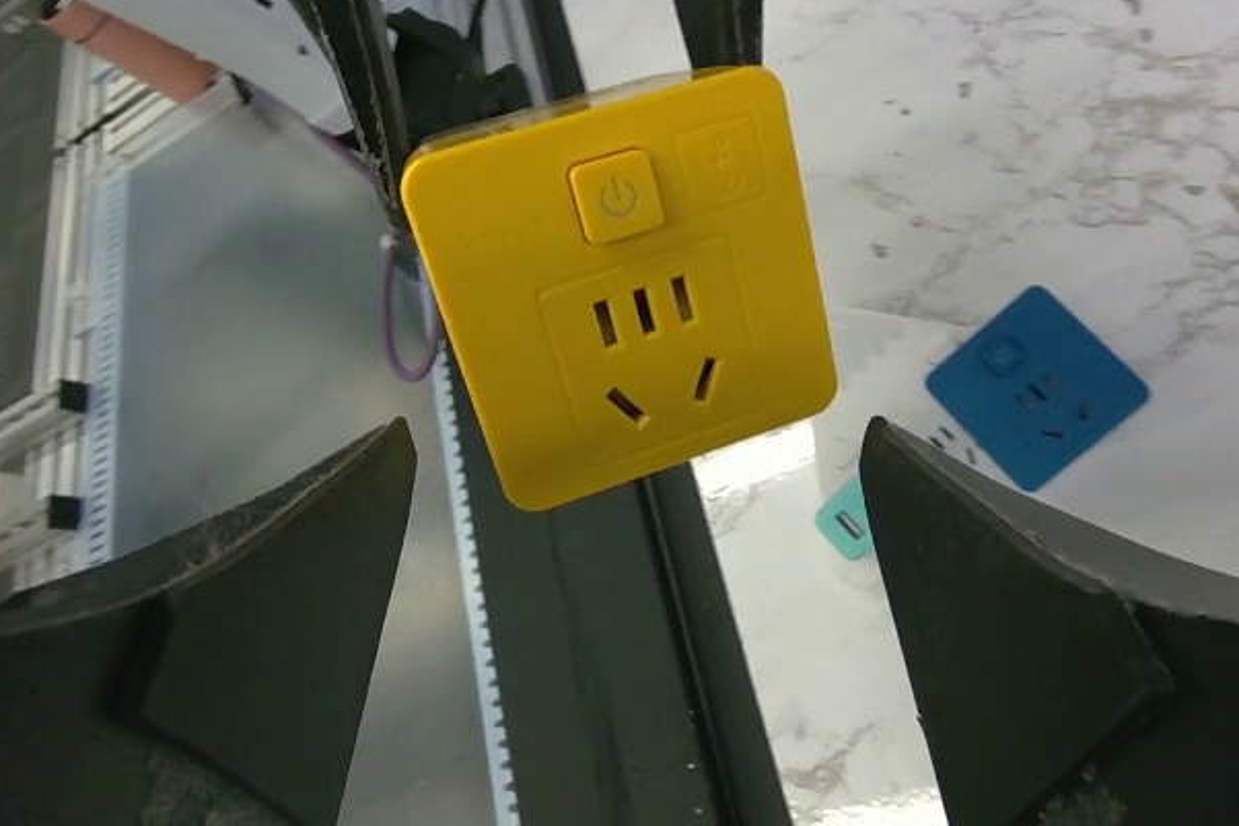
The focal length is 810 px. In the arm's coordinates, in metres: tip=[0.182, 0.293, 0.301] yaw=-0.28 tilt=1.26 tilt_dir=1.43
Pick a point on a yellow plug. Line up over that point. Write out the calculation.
Yellow plug: at (616, 237)
Where the gripper would land: (636, 446)
Offset right in the image ~ 0.015 m (measured parallel to the ground, though from here the point appears left of the landing spot)
Offset up in the image ~ 0.021 m
Image right, in the arm's axes = (cos(yaw), sin(yaw)) = (cos(-0.28), sin(-0.28)) = (0.961, -0.276)
Image up, in the arm's axes = (-sin(yaw), cos(yaw)) = (0.276, 0.961)
Move = offset right * image right + offset up * image up = 0.015 * (0.961, -0.276) + 0.021 * (0.276, 0.961) = (0.020, 0.016) m
Goal = tip + move = (0.182, 0.293) + (0.020, 0.016) = (0.202, 0.309) m
Distance to move = sqrt(0.020**2 + 0.016**2) = 0.026 m
Lined up to begin with (within 0.02 m)? 0.026 >= 0.02, so no
